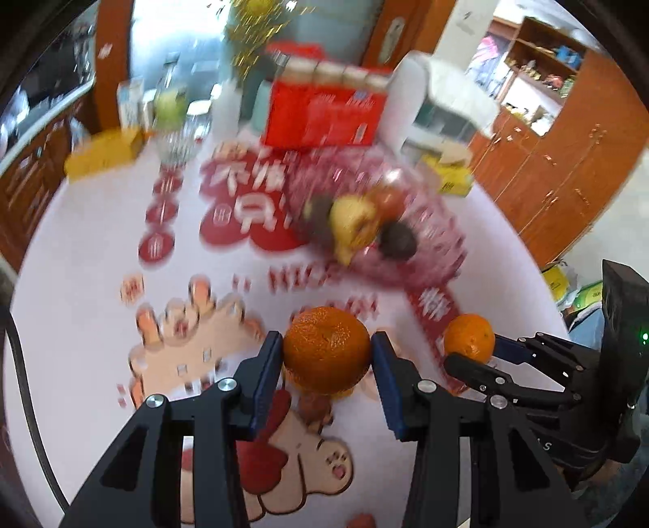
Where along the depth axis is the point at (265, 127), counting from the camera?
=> 16.9 in
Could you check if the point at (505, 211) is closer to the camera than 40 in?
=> no
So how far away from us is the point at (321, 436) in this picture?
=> 8.3 in
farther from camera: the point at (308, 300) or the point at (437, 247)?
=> the point at (437, 247)
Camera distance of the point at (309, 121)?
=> 16.8 in
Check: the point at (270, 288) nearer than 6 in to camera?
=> no
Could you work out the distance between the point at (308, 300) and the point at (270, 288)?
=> 1.9 in
